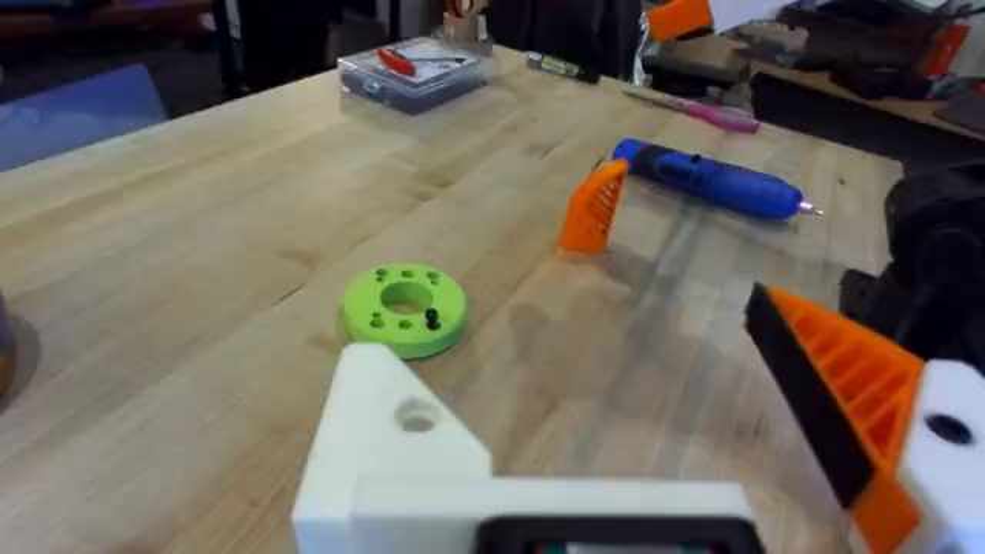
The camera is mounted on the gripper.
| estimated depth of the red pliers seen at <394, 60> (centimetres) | 73.7 |
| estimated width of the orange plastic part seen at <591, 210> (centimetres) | 4.1 |
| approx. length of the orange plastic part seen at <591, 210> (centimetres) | 8.4 |
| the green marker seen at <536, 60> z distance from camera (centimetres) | 94.2 |
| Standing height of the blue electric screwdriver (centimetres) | 4.3 |
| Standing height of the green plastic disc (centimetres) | 2.7 |
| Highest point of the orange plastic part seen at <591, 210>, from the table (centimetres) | 8.3 |
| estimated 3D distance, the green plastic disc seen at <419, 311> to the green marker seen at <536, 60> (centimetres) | 66.6 |
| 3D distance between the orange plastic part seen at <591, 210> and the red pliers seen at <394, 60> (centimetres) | 39.4 |
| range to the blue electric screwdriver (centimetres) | 59.2 |
